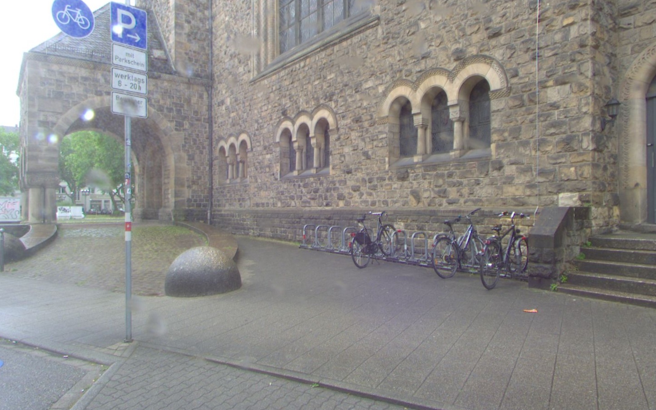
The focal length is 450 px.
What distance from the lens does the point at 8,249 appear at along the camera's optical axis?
35.5ft

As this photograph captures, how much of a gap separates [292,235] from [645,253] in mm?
9805

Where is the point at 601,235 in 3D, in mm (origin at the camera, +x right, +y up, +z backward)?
(4571, -489, -7682)

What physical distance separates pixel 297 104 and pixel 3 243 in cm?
887

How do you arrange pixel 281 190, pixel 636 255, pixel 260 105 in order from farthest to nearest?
pixel 260 105, pixel 281 190, pixel 636 255

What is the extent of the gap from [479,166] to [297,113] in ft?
23.2

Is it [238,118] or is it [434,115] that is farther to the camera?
[238,118]

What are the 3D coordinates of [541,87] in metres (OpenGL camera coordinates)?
(3.82, 2.03, -8.17)

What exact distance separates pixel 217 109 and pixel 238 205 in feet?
15.4

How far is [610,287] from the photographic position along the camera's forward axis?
21.1 ft

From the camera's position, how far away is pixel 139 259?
10840 millimetres

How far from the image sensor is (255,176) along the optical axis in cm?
1698

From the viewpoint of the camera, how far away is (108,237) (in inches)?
581

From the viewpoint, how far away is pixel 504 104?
874cm

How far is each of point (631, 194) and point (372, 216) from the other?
18.1 ft

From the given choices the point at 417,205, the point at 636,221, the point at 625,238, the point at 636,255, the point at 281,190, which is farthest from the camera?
the point at 281,190

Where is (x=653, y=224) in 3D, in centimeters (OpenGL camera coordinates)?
(564, -32, -799)

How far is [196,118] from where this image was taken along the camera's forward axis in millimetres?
19888

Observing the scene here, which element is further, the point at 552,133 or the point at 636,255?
the point at 552,133

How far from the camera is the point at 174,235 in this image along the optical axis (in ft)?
52.5

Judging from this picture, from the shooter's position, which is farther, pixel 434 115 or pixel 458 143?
pixel 434 115

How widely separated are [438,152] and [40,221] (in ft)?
48.1

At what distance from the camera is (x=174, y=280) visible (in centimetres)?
731
